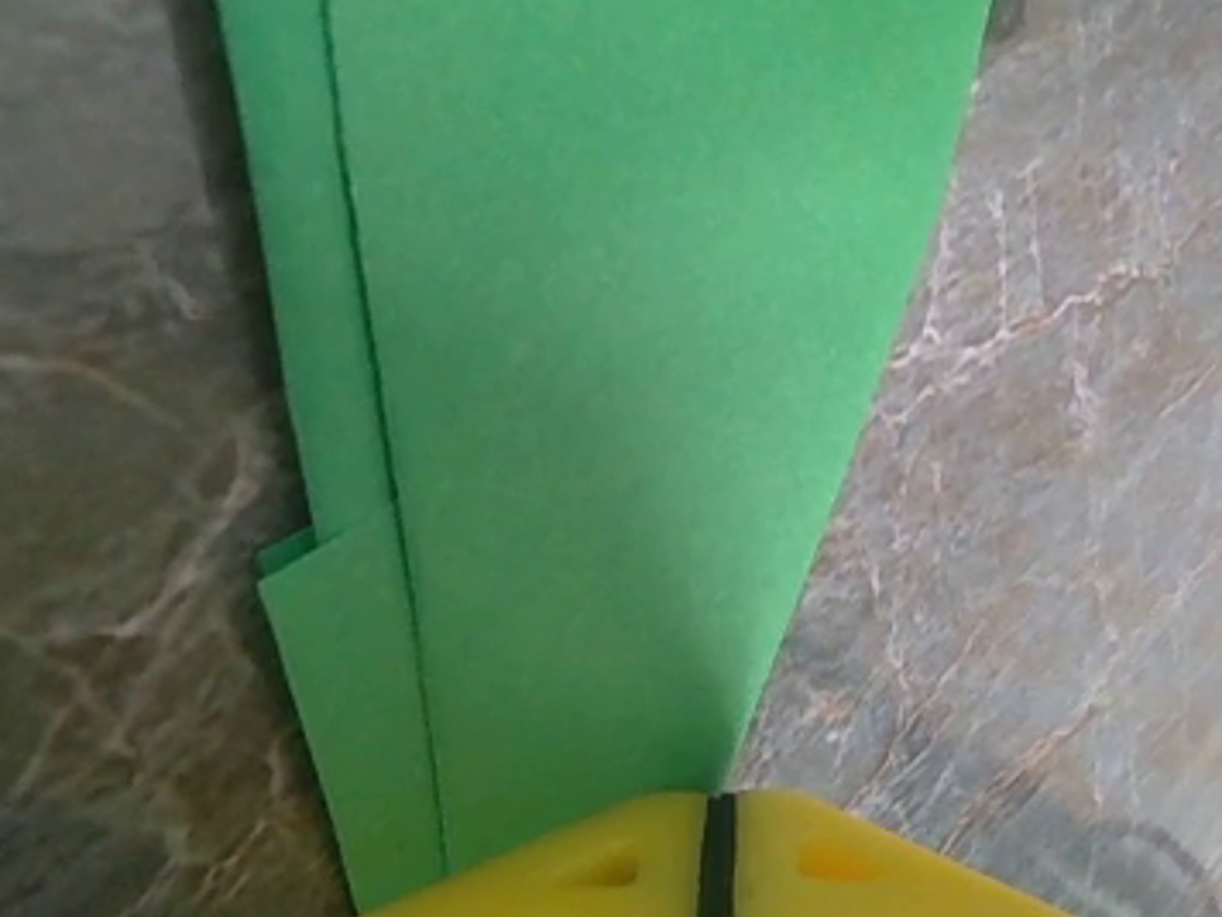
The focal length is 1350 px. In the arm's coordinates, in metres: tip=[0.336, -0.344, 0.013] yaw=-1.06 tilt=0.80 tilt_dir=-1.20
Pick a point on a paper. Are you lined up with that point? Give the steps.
Paper: pixel (609, 156)
Spot straight below the gripper: (685, 845)
Error right in the picture ≈ -0.005 m
Error up in the picture ≈ 0.054 m
Picture right, in the arm's axes = (cos(yaw), sin(yaw)) = (cos(-1.06), sin(-1.06)) = (0.489, -0.872)
Picture up, in the arm's axes = (-sin(yaw), cos(yaw)) = (0.872, 0.489)
Move = error right · picture right + error up · picture up = -0.005 · (0.489, -0.872) + 0.054 · (0.872, 0.489) = (0.045, 0.031) m
New position = tip + move = (0.336, -0.344) + (0.045, 0.031) = (0.381, -0.313) m
Distance to move = √(0.045² + 0.031²) = 0.055 m
Lined up (within 0.02 m)? 0.055 ≥ 0.02, so no
